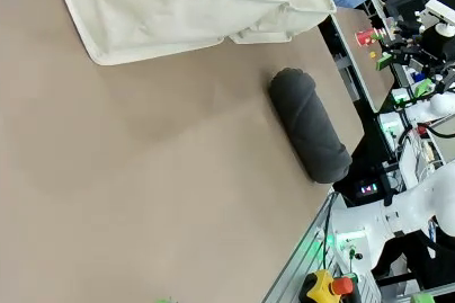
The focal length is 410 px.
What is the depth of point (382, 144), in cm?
203.4
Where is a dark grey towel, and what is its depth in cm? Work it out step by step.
Location: (326, 159)
Endpoints: (283, 71), (336, 181)
Size in pixels = √((336 - 283)² + (181 - 71)²) = 122 px
Real size ≈ 21.0 cm
Depth = focal length × real size / size in pixels = 410 × 21.0 / 122 = 70.6 cm
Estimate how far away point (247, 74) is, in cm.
64.0
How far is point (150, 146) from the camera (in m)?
0.404
